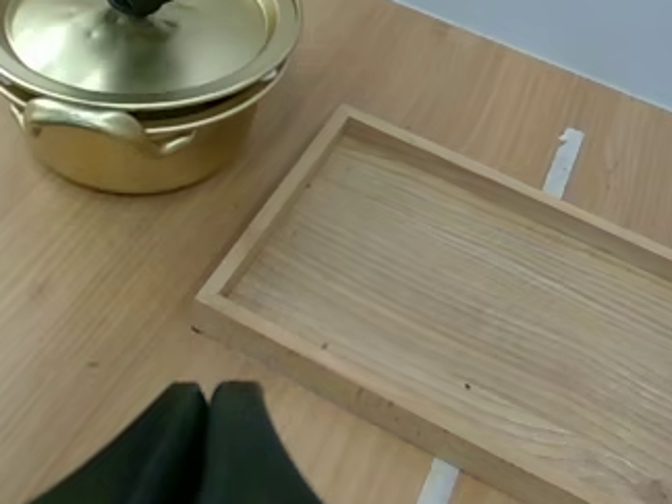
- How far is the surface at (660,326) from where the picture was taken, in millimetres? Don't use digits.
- Four hundred eighteen millimetres
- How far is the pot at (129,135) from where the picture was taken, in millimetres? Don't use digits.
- Three hundred forty-three millimetres
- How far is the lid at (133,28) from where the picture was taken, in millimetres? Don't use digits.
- Three hundred ninety-four millimetres
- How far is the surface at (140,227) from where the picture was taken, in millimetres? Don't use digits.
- Four hundred fifteen millimetres
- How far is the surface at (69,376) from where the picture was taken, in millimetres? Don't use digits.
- Three hundred fifty-eight millimetres
